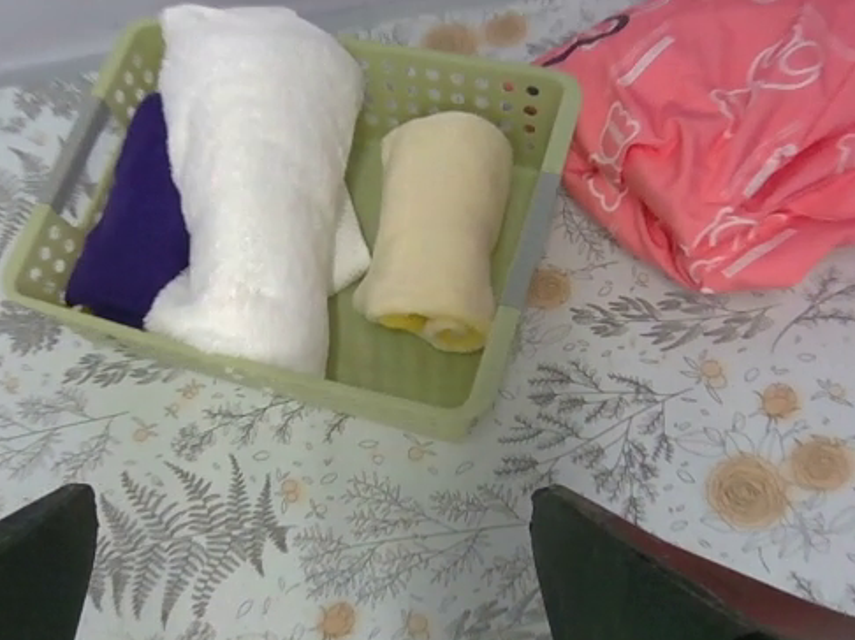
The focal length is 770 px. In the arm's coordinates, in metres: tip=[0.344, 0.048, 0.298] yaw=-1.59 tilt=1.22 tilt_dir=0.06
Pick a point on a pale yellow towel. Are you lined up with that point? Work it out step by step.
Pale yellow towel: at (421, 294)
Spot straight below the gripper: (429, 607)
Offset right in the image: about 0.008 m
Offset up in the image: about 0.160 m
Image right, in the arm's axes = (cos(yaw), sin(yaw)) = (cos(-1.59), sin(-1.59)) = (-0.019, -1.000)
Image up, in the arm's axes = (-sin(yaw), cos(yaw)) = (1.000, -0.019)
Move = offset right * image right + offset up * image up = 0.008 * (-0.019, -1.000) + 0.160 * (1.000, -0.019) = (0.160, -0.011) m
New position = tip + move = (0.344, 0.048) + (0.160, -0.011) = (0.504, 0.037) m
Distance to move = sqrt(0.160^2 + (-0.011)^2) = 0.160 m
Lined up (within 0.02 m)? 0.160 >= 0.02, so no
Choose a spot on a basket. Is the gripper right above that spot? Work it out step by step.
Basket: at (535, 101)
Spot straight below the gripper: (429, 607)
Offset right in the image: about 0.077 m
Offset up in the image: about 0.273 m
Image right, in the arm's axes = (cos(yaw), sin(yaw)) = (cos(-1.59), sin(-1.59)) = (-0.019, -1.000)
Image up, in the arm's axes = (-sin(yaw), cos(yaw)) = (1.000, -0.019)
Move = offset right * image right + offset up * image up = 0.077 * (-0.019, -1.000) + 0.273 * (1.000, -0.019) = (0.272, -0.082) m
New position = tip + move = (0.344, 0.048) + (0.272, -0.082) = (0.616, -0.034) m
Distance to move = sqrt(0.272^2 + (-0.082)^2) = 0.284 m
Lined up (within 0.02 m)? 0.284 >= 0.02, so no
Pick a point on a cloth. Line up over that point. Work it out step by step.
Cloth: at (804, 116)
Spot straight below the gripper: (429, 607)
Offset right in the image: about 0.207 m
Offset up in the image: about 0.234 m
Image right, in the arm's axes = (cos(yaw), sin(yaw)) = (cos(-1.59), sin(-1.59)) = (-0.019, -1.000)
Image up, in the arm's axes = (-sin(yaw), cos(yaw)) = (1.000, -0.019)
Move = offset right * image right + offset up * image up = 0.207 * (-0.019, -1.000) + 0.234 * (1.000, -0.019) = (0.230, -0.211) m
New position = tip + move = (0.344, 0.048) + (0.230, -0.211) = (0.574, -0.163) m
Distance to move = sqrt(0.230^2 + (-0.211)^2) = 0.312 m
Lined up already (within 0.02 m)? 0.312 >= 0.02, so no
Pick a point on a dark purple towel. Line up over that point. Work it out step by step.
Dark purple towel: at (136, 250)
Spot straight below the gripper: (429, 607)
Offset right in the image: about -0.165 m
Offset up in the image: about 0.211 m
Image right, in the arm's axes = (cos(yaw), sin(yaw)) = (cos(-1.59), sin(-1.59)) = (-0.019, -1.000)
Image up, in the arm's axes = (-sin(yaw), cos(yaw)) = (1.000, -0.019)
Move = offset right * image right + offset up * image up = -0.165 * (-0.019, -1.000) + 0.211 * (1.000, -0.019) = (0.214, 0.161) m
New position = tip + move = (0.344, 0.048) + (0.214, 0.161) = (0.558, 0.209) m
Distance to move = sqrt(0.214^2 + 0.161^2) = 0.268 m
Lined up already (within 0.02 m)? 0.268 >= 0.02, so no
